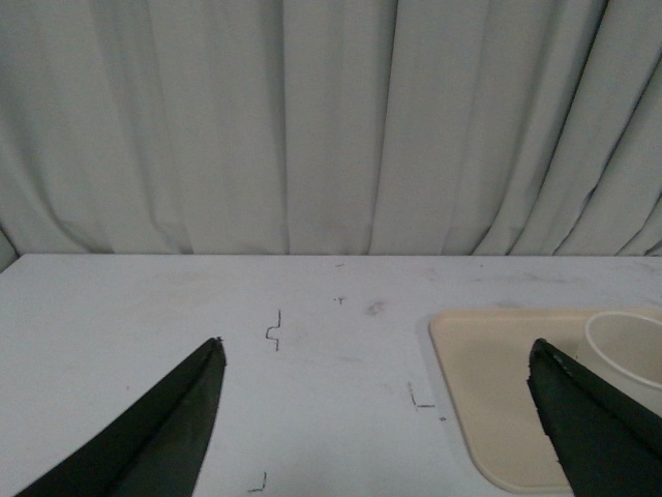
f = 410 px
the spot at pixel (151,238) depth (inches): 23.7
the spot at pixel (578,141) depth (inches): 20.3
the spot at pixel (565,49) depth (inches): 17.9
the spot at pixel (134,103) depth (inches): 19.0
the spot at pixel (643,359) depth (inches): 15.3
